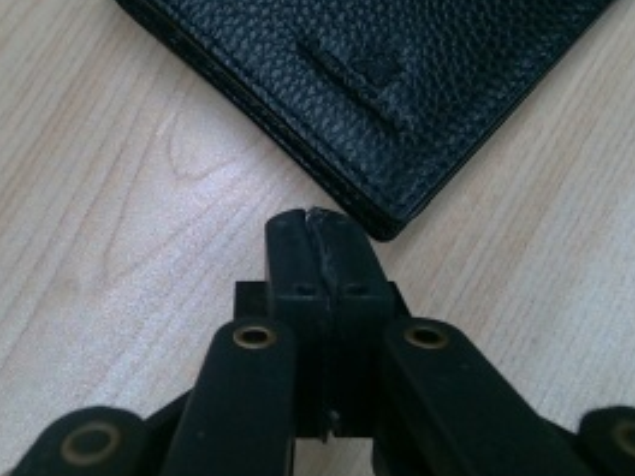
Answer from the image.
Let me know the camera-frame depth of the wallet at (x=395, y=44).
11.2 centimetres
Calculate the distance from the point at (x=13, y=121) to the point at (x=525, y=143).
12.0 centimetres
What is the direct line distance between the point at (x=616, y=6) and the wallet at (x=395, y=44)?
6.4 centimetres
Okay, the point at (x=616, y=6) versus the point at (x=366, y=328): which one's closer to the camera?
The point at (x=366, y=328)
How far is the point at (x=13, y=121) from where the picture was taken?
11.4 centimetres
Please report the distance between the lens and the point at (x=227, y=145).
11.8 centimetres
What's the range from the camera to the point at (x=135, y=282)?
11.0 centimetres
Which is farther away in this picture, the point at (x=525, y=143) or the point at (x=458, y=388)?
The point at (x=525, y=143)
